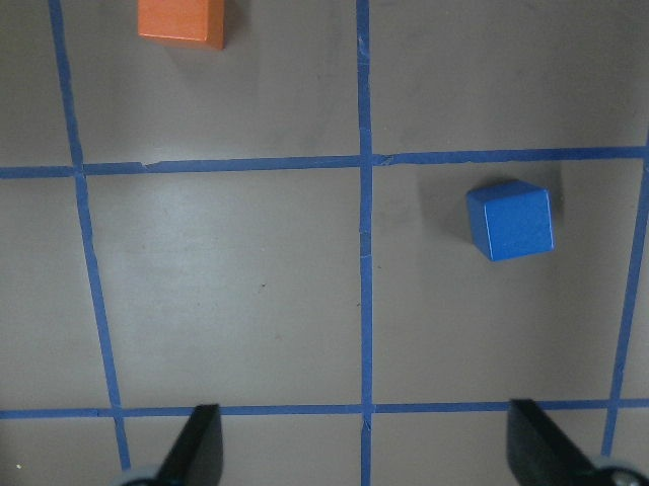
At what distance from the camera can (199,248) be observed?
0.419 meters

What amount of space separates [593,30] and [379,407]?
14.70 inches

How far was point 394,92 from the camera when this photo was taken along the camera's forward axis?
0.382 m

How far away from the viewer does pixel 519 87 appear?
379 millimetres

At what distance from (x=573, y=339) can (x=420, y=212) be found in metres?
0.190

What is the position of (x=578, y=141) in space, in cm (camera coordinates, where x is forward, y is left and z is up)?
(38.9, -20.8, 8.4)

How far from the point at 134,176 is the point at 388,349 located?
27.5 cm

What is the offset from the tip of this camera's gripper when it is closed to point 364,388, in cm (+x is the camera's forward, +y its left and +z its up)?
(29.2, -2.5, -8.2)

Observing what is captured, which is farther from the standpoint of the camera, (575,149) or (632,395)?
(632,395)

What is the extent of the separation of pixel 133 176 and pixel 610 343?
45.6 cm

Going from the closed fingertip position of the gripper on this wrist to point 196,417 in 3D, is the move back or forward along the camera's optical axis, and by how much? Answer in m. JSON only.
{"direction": "back", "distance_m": 0.025}

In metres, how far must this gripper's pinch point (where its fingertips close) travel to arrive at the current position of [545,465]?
0.060

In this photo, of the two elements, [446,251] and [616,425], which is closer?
[446,251]

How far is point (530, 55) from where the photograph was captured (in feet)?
1.223

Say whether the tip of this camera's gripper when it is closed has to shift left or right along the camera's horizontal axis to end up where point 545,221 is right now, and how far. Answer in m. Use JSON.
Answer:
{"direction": "right", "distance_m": 0.153}

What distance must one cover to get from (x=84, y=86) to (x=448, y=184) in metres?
0.312

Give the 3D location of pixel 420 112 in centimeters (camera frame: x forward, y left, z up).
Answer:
(38.6, -7.7, 10.7)

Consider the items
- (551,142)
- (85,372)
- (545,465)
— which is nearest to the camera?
(545,465)

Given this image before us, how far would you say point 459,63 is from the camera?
0.376 m

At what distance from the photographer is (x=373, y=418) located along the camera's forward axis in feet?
1.512

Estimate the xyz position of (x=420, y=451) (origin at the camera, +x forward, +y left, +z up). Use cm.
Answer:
(47.0, -9.3, -20.8)

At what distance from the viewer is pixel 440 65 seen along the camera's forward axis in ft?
1.234

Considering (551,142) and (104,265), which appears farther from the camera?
(104,265)

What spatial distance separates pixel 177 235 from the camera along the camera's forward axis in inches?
16.39

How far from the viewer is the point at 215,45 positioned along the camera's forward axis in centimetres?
35.5

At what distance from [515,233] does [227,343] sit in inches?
10.67

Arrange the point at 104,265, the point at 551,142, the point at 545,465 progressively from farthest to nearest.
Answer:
the point at 104,265
the point at 551,142
the point at 545,465
